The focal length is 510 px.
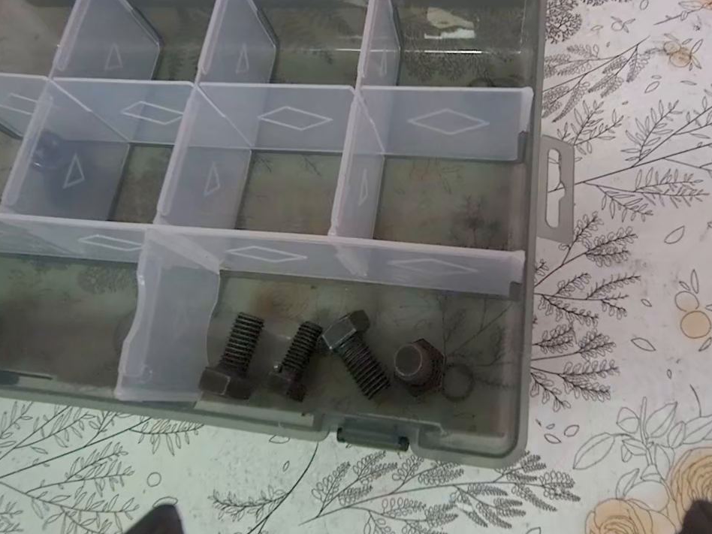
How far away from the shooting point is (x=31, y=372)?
0.909ft

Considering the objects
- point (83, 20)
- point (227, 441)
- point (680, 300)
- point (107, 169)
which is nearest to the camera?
point (680, 300)

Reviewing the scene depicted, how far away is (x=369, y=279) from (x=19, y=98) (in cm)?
19.4

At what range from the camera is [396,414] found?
8.84 inches

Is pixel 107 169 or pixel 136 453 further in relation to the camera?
pixel 107 169

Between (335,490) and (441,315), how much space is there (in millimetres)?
84

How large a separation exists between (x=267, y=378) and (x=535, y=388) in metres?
0.116

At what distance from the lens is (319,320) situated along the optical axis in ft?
0.812

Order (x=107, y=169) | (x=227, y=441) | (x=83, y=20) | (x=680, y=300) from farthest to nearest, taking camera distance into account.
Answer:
(x=107, y=169) > (x=83, y=20) > (x=227, y=441) > (x=680, y=300)

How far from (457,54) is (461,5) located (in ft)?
0.103

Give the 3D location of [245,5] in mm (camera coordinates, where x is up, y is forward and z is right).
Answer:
(123, 261, -53)

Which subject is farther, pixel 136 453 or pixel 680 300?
pixel 136 453

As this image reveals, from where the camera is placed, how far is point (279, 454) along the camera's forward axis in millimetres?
236

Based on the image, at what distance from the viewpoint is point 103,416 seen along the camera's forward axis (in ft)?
0.865

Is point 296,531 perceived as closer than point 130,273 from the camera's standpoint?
Yes

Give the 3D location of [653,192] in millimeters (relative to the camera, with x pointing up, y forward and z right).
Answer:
(33, 223, 142)

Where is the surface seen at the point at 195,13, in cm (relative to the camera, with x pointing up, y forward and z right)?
(13.1, 29.0, -8.5)

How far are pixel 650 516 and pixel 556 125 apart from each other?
17.0 centimetres

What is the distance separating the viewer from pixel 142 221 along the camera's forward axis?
29.1 cm

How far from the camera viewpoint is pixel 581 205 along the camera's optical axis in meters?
0.230

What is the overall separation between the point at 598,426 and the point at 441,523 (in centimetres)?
7.6

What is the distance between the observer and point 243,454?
0.241 metres

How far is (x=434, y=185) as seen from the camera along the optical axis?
25.2 cm
